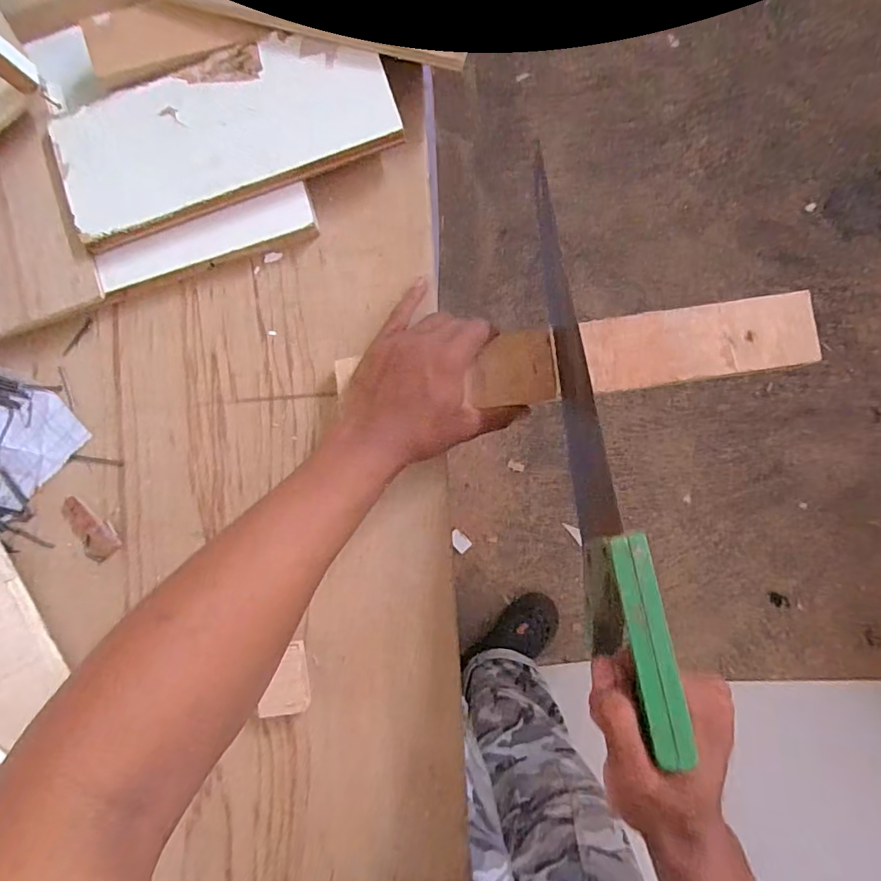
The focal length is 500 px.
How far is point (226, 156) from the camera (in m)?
0.400
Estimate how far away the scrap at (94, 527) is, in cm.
43.7
